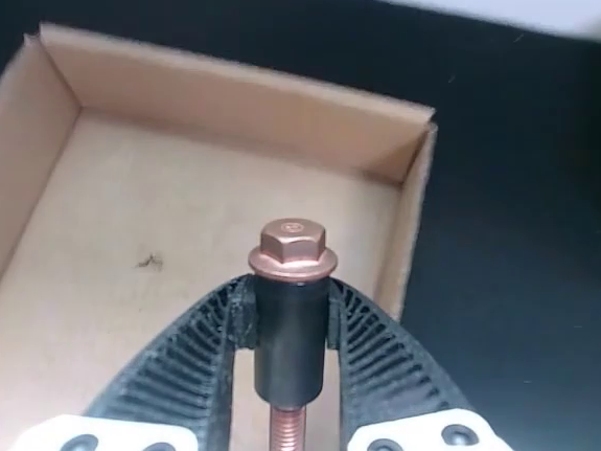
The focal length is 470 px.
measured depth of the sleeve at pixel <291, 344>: 119 millimeters.
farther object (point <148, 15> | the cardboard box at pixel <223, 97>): Point <148, 15>.
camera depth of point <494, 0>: 246 millimeters.
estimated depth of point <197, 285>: 197 millimeters.
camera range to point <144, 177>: 215 millimeters.
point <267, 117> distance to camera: 203 millimeters.
